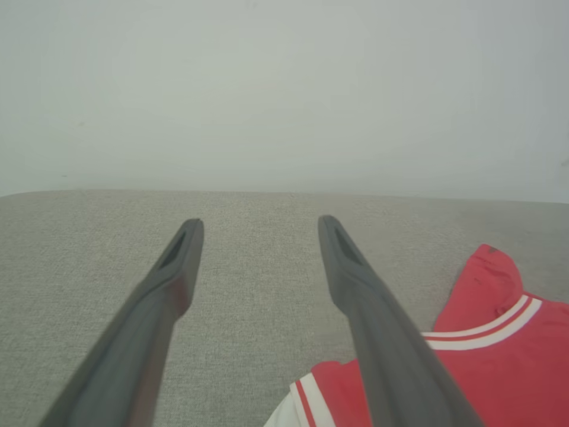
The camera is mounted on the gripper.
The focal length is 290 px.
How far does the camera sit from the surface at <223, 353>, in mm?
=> 216
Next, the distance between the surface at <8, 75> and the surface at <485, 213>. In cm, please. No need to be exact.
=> 82
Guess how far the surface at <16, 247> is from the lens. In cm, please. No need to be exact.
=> 29
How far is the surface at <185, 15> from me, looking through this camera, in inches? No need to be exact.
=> 17
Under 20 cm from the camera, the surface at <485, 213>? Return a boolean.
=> false
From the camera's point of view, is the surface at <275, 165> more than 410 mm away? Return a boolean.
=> true
